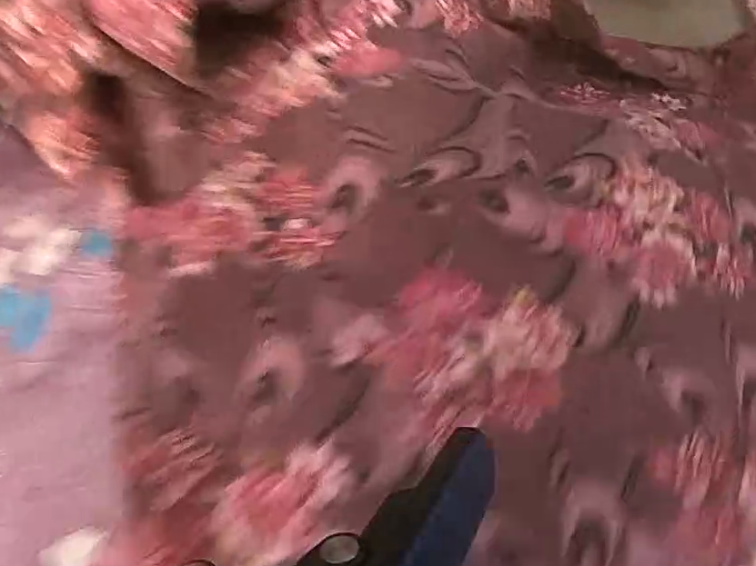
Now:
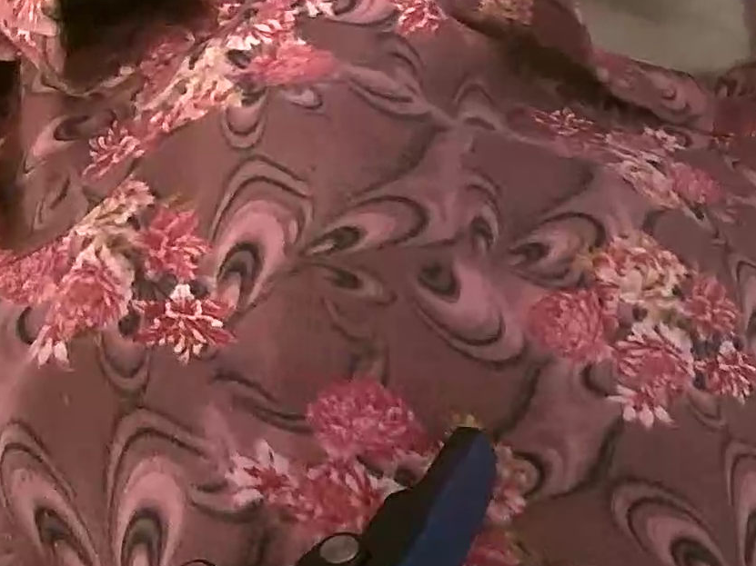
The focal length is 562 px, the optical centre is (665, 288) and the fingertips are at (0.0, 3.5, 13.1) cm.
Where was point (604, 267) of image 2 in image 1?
[619, 191]
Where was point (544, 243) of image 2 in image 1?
[571, 175]
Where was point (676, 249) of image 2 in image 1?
[675, 177]
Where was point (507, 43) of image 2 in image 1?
[533, 36]
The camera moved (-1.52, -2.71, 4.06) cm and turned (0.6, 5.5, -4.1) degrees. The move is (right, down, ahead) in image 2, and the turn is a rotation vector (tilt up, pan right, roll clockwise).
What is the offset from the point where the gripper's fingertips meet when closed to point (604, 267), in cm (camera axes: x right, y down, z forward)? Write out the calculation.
In image 1: (619, 191)
Lens distortion: small
Corrected for the turn = (619, 191) rotated by (-0.6, -5.5, 4.1) degrees = (571, 191)
Shift in y = 191 - 267 = -76 px
Pixels from centre = 191 - 288 = -97 px
Depth = (focal length · move down - pixels from centre · move ahead) / shift = (562 · (-2.71) - (-97) · 4.06) / (-76) = (-1523.02 - (-393.82)) / (-76) = -1129.2 / (-76) = 14.9 cm
Right of the camera = (x - centre x) · depth / focal length = (604 - 665) · 14.9 / 562 = -1.6 cm
Down from the camera = (y - centre y) · depth / focal length = (267 - 288) · 14.9 / 562 = -0.6 cm
From the fingertips = (right, down, depth) - fingertips = (-1.6, -0.6, 14.9) - (0.0, 3.5, 13.1) = (-1.6, -4.1, 1.8) cm
Between the fingers? no
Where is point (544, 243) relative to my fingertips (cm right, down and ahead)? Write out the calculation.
In image 1: (571, 175)
Lens distortion: small
Corrected for the turn = (571, 175) rotated by (-0.6, -5.5, 4.1) degrees = (523, 170)
Shift in y = 170 - 243 = -73 px
Pixels from centre = 170 - 288 = -118 px
Depth = (focal length · move down - pixels from centre · move ahead) / shift = (562 · (-2.71) - (-118) · 4.06) / (-73) = (-1523.02 - (-479.08)) / (-73) = -1043.94 / (-73) = 14.3 cm
Right of the camera = (x - centre x) · depth / focal length = (544 - 665) · 14.3 / 562 = -3.1 cm
Down from the camera = (y - centre y) · depth / focal length = (243 - 288) · 14.3 / 562 = -1.1 cm
From the fingertips = (right, down, depth) - fingertips = (-3.1, -1.1, 14.3) - (0.0, 3.5, 13.1) = (-3.1, -4.6, 1.2) cm
Between the fingers? no
